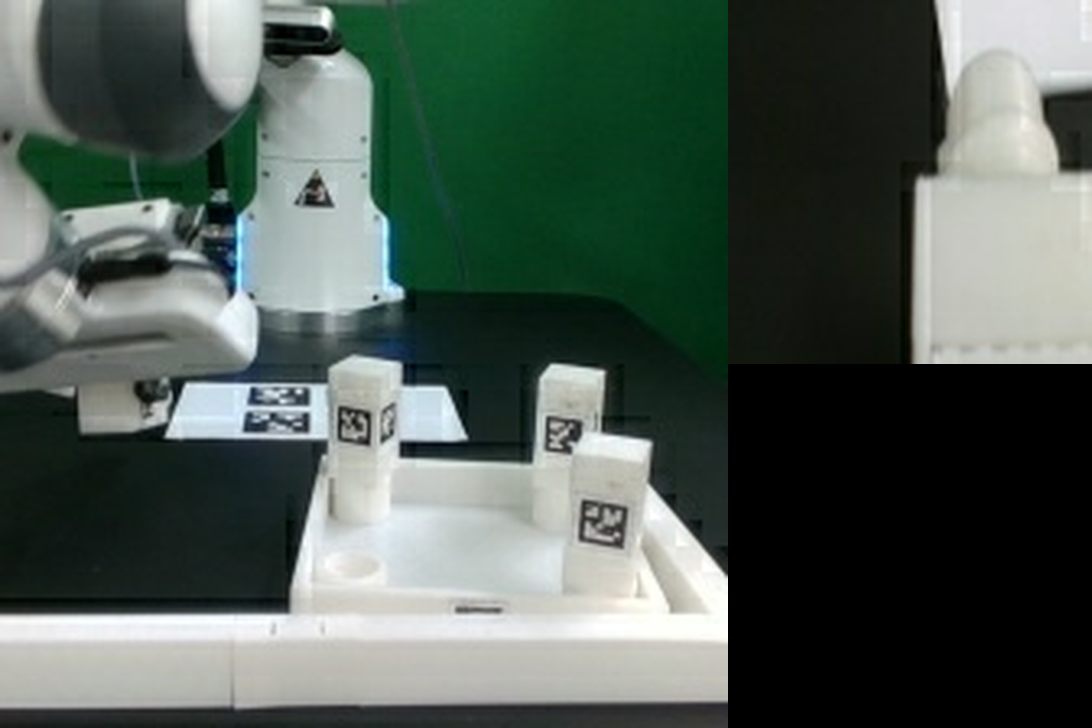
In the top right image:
| nearer the camera, the spot at column 1086, row 354 or the spot at column 778, row 170 | The spot at column 1086, row 354 |
| the spot at column 846, row 275 depth estimate | 0.155m |
| distance camera to the spot at column 1052, row 91 | 0.175m |
